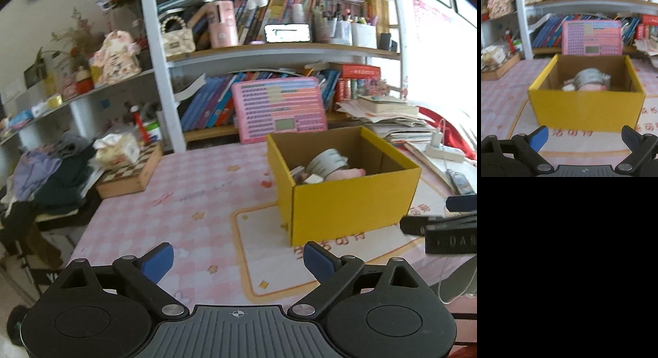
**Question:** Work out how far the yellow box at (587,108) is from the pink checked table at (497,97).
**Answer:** ~388 millimetres.

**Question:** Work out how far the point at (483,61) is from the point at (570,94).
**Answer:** ~647 millimetres.

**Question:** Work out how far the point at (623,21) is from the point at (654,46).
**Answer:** ~238 millimetres.

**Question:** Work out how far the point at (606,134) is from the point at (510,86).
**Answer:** ~436 millimetres.

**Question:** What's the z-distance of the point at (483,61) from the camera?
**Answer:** ~653 millimetres.

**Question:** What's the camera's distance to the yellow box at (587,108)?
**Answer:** ~280 millimetres.

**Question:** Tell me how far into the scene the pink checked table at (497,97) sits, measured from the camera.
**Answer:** ~491 millimetres.

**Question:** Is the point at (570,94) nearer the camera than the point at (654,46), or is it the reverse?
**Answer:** The point at (570,94).

